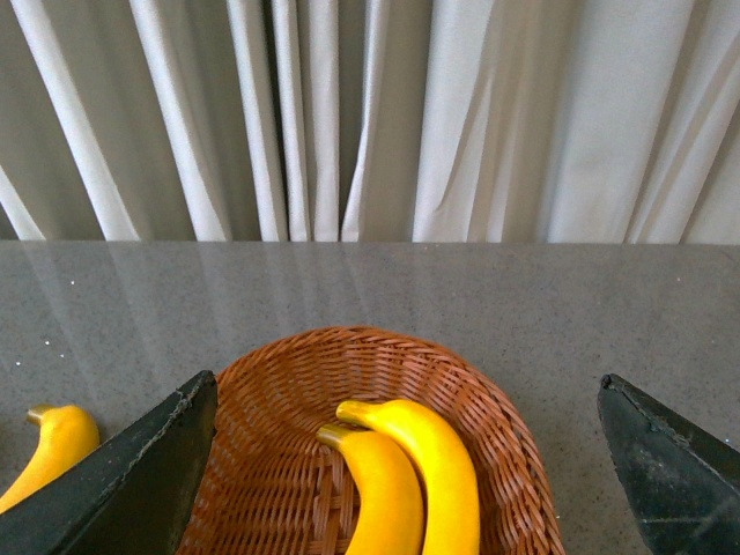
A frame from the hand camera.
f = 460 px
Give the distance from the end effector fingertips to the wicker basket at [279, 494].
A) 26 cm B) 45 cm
A
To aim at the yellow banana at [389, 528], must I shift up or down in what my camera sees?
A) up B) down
B
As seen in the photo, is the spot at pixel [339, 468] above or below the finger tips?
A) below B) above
A
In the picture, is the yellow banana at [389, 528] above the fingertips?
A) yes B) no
B
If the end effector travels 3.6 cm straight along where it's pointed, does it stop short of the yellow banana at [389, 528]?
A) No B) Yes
B
